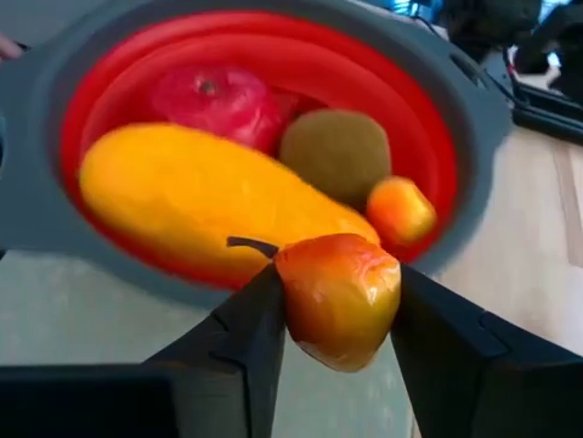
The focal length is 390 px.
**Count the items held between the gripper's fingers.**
There is one item held between the fingers.

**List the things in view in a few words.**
gripper, orange-red fruits, red and grey bowl, long yellow item, round red fruit, brownish round item

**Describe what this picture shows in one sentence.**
A black gripper holds a small, shiny orange-red fruit with a dark stem in front of a red and grey bowl containing several fruit-like items.

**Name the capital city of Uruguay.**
Montevideo

**i need the depth for the small orange-red fruit at (x=338, y=302)
[inches]**
about 3.3in

